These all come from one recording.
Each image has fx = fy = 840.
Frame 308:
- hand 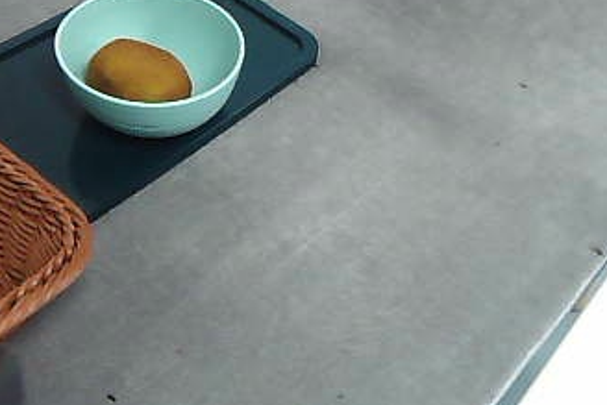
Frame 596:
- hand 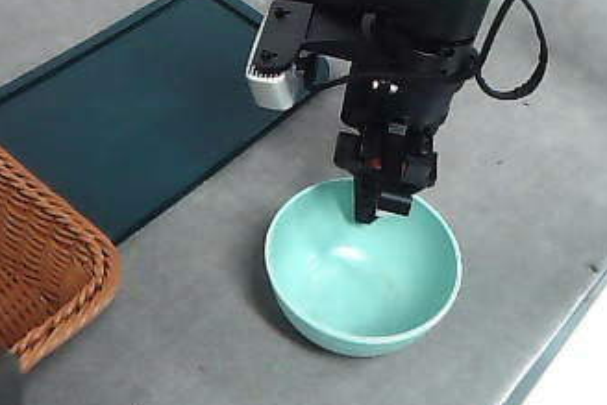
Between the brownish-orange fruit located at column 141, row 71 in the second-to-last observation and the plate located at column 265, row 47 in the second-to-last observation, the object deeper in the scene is the plate.
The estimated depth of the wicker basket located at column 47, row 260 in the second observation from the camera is 50.4 centimetres.
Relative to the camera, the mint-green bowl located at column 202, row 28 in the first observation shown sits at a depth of 59.6 centimetres.
